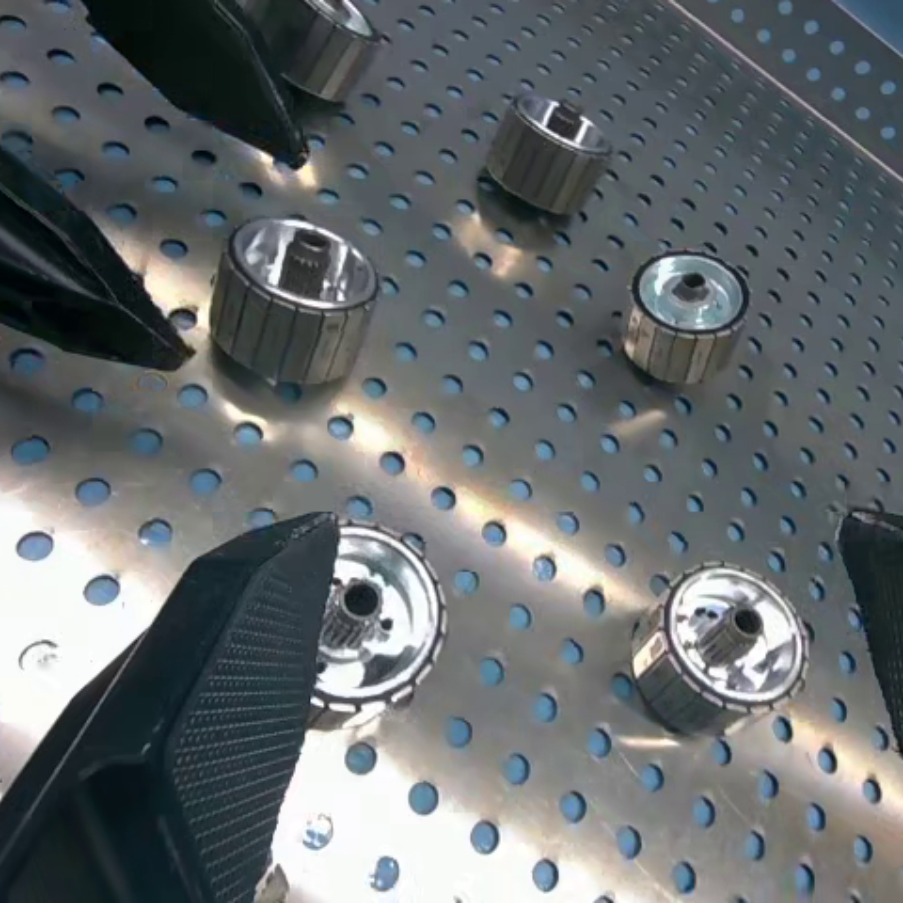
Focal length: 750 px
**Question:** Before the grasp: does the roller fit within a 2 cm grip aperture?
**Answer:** No

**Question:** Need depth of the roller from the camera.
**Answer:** I'd say 17.3 cm.

